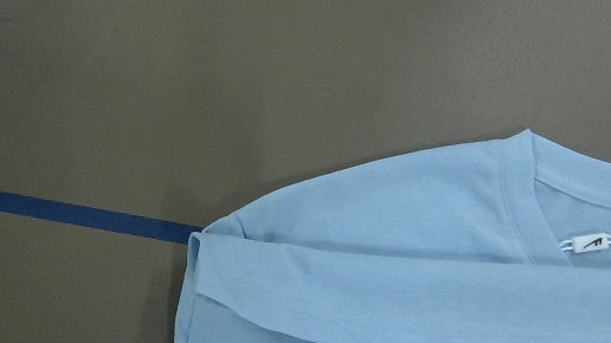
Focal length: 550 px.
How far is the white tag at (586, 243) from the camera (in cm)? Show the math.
Actual size ≈ 1.9 cm
Edge pixels: (573, 245), (608, 240)
Size in the image = √((608 - 573)² + (245 - 240)²) = 35 px
Distance = focal length × actual size / size in the image = 550 × 1.9 / 35 = 29.9 cm
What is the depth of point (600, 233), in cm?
28.9
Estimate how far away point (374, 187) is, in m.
0.29
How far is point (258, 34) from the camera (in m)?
0.31
